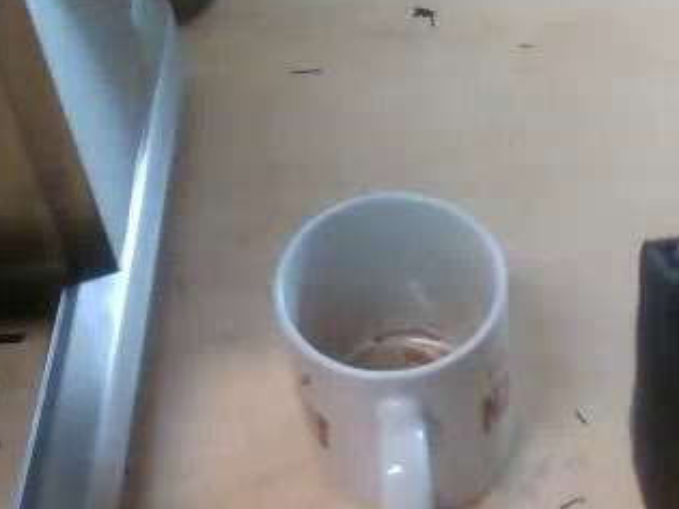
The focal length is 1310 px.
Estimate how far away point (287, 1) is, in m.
0.727
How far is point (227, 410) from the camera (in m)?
0.543
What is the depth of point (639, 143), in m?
0.613
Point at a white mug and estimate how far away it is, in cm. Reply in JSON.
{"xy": [393, 279], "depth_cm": 51.3}
